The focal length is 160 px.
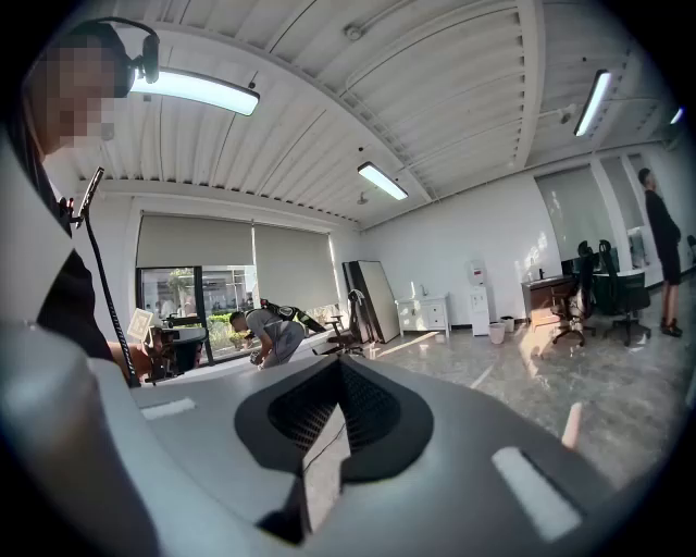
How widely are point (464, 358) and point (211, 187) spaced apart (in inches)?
174.13

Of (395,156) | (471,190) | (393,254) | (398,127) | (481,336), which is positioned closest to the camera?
(398,127)

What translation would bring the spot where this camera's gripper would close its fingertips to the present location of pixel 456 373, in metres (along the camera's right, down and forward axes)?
(1.359, 1.134, 1.455)

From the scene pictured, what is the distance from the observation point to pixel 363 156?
2.004 meters

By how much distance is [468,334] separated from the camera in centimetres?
254.9

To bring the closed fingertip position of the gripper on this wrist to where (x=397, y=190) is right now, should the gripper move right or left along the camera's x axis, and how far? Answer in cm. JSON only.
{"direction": "right", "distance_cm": 86.1}

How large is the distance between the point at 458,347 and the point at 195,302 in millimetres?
4113

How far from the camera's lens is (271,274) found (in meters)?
2.751

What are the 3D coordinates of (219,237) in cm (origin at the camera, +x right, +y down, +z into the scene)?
(-196.9, -58.6, 221.4)

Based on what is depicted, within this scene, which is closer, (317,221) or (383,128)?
(383,128)

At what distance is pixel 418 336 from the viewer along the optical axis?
3.157 m

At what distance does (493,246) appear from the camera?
8.218 feet

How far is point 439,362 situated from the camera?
1.929 m

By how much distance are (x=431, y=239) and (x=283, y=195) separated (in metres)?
3.170

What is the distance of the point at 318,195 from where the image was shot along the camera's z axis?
9.328ft

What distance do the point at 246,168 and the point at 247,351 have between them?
270.5 centimetres

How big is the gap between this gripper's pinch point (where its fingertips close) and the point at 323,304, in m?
3.428

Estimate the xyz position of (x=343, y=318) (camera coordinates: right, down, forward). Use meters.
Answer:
(-0.004, 1.014, 3.736)

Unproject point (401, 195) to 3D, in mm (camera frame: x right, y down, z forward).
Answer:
(979, -1327, 2503)

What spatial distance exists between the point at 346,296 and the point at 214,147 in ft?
11.329

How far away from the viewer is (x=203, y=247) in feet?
6.667

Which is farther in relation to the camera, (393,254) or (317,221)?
(393,254)

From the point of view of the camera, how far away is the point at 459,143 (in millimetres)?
1671

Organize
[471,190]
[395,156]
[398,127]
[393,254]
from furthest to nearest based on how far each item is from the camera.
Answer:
[393,254] > [471,190] > [395,156] > [398,127]

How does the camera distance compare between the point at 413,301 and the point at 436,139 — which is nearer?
the point at 436,139

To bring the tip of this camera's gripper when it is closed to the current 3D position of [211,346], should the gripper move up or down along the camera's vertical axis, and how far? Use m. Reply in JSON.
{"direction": "down", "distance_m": 1.015}

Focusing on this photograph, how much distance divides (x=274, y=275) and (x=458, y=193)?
4086 millimetres
